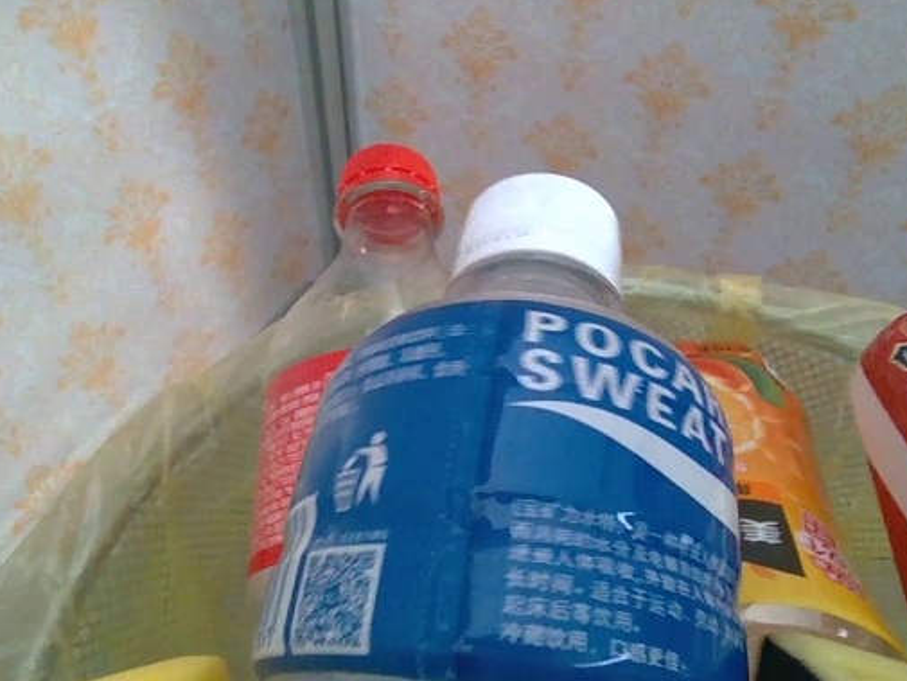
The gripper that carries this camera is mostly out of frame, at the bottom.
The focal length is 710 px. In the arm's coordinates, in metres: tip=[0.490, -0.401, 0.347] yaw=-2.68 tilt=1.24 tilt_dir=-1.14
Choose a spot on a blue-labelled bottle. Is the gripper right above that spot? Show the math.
Blue-labelled bottle: pixel (498, 651)
Going straight down, the gripper lands at: (488, 671)
Gap right in the picture ≈ -0.001 m
Gap up in the picture ≈ -0.009 m (as if seen from straight overhead; perspective puts the point's pixel above the landing spot)
Picture right, in the arm's axes = (cos(yaw), sin(yaw)) = (cos(-2.68), sin(-2.68)) = (-0.895, -0.445)
Picture up, in the arm's axes = (-sin(yaw), cos(yaw)) = (0.445, -0.895)
Move = gap right · picture right + gap up · picture up = -0.001 · (-0.895, -0.445) + (-0.009) · (0.445, -0.895) = (-0.003, 0.008) m
Target = tip + move = (0.490, -0.401) + (-0.003, 0.008) = (0.487, -0.393) m
Distance to move = √((-0.003)² + 0.008²) = 0.009 m
Lined up (within 0.02 m)? 0.009 < 0.02, so yes
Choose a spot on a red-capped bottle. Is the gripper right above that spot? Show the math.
Red-capped bottle: pixel (387, 272)
Going straight down, the gripper lands at: (488, 671)
Gap right in the picture ≈ -0.028 m
Gap up in the picture ≈ 0.131 m
Picture right, in the arm's axes = (cos(yaw), sin(yaw)) = (cos(-2.68), sin(-2.68)) = (-0.895, -0.445)
Picture up, in the arm's axes = (-sin(yaw), cos(yaw)) = (0.445, -0.895)
Move = gap right · picture right + gap up · picture up = -0.028 · (-0.895, -0.445) + 0.131 · (0.445, -0.895) = (0.083, -0.105) m
Target = tip + move = (0.490, -0.401) + (0.083, -0.105) = (0.573, -0.506) m
Distance to move = √(0.083² + (-0.105)²) = 0.134 m
Lined up (within 0.02 m)? 0.134 ≥ 0.02, so no
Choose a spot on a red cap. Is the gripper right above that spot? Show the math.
Red cap: pixel (383, 164)
Going straight down, the gripper lands at: (488, 671)
Gap right in the picture ≈ -0.029 m
Gap up in the picture ≈ 0.152 m
Picture right, in the arm's axes = (cos(yaw), sin(yaw)) = (cos(-2.68), sin(-2.68)) = (-0.895, -0.445)
Picture up, in the arm's axes = (-sin(yaw), cos(yaw)) = (0.445, -0.895)
Move = gap right · picture right + gap up · picture up = -0.029 · (-0.895, -0.445) + 0.152 · (0.445, -0.895) = (0.094, -0.123) m
Target = tip + move = (0.490, -0.401) + (0.094, -0.123) = (0.584, -0.524) m
Distance to move = √(0.094² + (-0.123)²) = 0.155 m
Lined up (within 0.02 m)? 0.155 ≥ 0.02, so no
